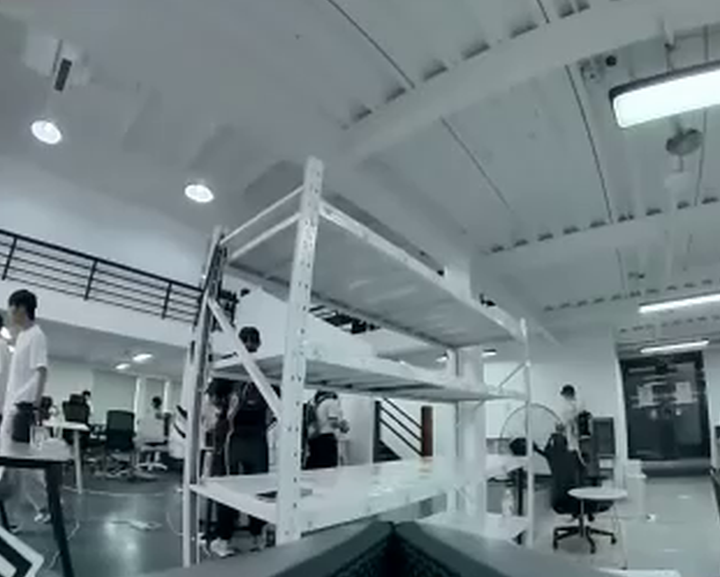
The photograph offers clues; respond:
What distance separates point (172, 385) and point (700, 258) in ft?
28.68

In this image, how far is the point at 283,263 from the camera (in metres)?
1.43

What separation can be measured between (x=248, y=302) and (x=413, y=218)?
5.72m

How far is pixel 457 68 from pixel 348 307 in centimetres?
133.0

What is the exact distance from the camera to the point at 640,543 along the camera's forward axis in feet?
6.82

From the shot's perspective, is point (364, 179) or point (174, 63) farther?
point (364, 179)

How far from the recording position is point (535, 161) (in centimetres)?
216.8

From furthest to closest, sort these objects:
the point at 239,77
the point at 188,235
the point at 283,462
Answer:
the point at 188,235
the point at 239,77
the point at 283,462

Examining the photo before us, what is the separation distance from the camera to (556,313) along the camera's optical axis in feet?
15.07

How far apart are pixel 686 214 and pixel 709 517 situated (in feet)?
10.90

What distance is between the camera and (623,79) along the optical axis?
4.773ft

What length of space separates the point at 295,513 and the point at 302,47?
1.93 metres

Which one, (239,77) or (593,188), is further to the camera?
(593,188)

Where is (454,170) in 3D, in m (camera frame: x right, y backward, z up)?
(0.638, -2.363, 0.835)

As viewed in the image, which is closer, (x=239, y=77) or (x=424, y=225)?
(x=239, y=77)

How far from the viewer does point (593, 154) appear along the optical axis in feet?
6.54

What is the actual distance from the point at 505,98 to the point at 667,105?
0.84m

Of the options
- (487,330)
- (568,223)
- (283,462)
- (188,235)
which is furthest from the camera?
(188,235)

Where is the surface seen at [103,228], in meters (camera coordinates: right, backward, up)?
(-4.726, -5.903, 1.248)

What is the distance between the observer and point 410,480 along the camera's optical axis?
1.17 metres

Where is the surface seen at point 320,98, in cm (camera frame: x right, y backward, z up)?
(-23.3, -190.7, 106.3)

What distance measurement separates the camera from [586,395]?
4.39 meters

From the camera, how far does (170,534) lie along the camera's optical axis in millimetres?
2379
